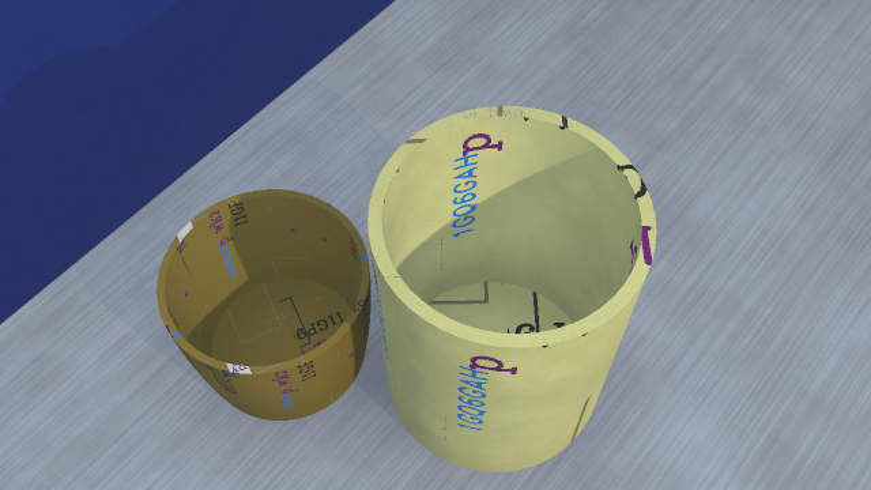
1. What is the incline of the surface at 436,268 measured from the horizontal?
90°.
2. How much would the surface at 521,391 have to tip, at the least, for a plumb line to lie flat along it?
0°.
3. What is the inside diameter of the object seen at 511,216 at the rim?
8.5 centimetres.
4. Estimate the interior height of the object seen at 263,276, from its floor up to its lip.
6.0 centimetres.
